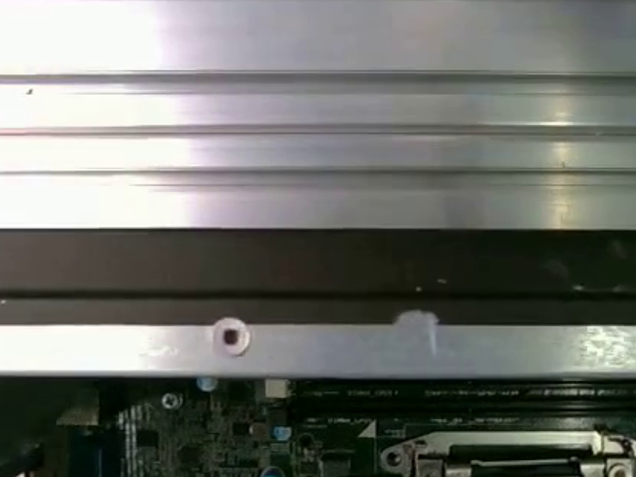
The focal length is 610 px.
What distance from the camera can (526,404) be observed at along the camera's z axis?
0.216 m

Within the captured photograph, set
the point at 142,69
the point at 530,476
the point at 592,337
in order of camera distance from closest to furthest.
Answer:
the point at 592,337, the point at 530,476, the point at 142,69

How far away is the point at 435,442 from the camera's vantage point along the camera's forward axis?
8.52 inches

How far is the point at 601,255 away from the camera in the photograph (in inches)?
2.85

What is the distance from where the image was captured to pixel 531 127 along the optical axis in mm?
252

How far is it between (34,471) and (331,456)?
0.324 ft

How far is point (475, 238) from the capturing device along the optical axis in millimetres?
73

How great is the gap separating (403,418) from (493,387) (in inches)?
1.37

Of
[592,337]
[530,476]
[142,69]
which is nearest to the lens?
[592,337]

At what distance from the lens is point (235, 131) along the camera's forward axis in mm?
255

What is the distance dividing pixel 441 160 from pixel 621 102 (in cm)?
7.9

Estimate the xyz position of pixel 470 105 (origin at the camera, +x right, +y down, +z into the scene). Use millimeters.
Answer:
(63, -55, 252)

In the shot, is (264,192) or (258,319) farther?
(264,192)

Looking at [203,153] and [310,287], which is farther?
[203,153]

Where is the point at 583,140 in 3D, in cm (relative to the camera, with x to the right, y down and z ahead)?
(11.2, -4.1, 25.3)

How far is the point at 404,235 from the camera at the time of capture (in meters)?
0.073

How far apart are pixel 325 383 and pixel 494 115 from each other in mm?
131

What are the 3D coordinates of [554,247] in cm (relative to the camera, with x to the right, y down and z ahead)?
(2.9, 0.1, 7.3)

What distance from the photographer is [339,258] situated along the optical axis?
0.242ft

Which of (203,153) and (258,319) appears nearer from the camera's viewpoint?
(258,319)

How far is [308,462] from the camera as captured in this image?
0.717 ft
